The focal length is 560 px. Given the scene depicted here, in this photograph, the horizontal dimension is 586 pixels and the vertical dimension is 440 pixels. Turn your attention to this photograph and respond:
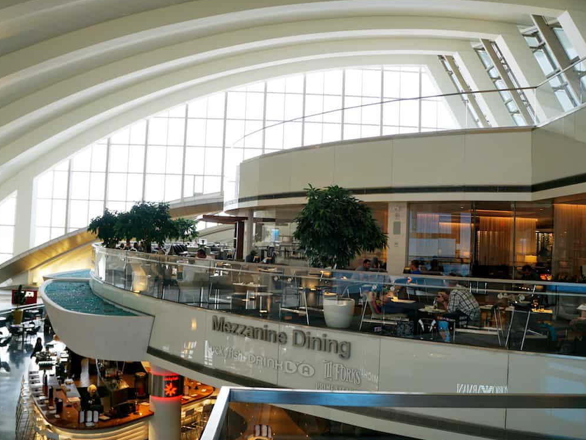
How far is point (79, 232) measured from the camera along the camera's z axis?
115 feet

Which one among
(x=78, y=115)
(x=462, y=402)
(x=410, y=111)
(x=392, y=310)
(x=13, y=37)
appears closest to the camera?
(x=462, y=402)

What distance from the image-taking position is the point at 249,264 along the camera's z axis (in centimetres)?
1080

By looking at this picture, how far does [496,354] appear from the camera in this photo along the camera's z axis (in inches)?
294

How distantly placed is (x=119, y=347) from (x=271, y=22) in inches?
631

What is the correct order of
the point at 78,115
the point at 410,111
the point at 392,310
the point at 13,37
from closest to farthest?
the point at 392,310
the point at 410,111
the point at 13,37
the point at 78,115

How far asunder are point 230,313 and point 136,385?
10.7m

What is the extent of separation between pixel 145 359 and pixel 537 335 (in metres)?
8.70

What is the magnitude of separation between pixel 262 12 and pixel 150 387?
13.0 meters

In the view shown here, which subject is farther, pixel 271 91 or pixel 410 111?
pixel 271 91

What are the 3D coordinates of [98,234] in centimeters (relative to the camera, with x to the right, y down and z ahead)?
(-677, 52, 1942)

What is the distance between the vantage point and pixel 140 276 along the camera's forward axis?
1333 centimetres

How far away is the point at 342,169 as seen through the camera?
1625 centimetres

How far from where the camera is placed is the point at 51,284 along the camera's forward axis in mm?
19951

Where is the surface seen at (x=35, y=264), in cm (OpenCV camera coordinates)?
(-1662, 289, 3599)

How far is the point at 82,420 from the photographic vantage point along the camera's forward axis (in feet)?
56.0

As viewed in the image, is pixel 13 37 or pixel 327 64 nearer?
pixel 13 37

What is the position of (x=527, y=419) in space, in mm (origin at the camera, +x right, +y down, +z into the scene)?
(1986, 1683, 4694)

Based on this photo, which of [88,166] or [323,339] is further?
[88,166]

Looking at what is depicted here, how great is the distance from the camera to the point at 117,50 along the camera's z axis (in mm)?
22891

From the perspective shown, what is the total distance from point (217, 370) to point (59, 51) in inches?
541

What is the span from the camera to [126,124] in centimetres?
3355

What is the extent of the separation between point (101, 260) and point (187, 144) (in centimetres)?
2250
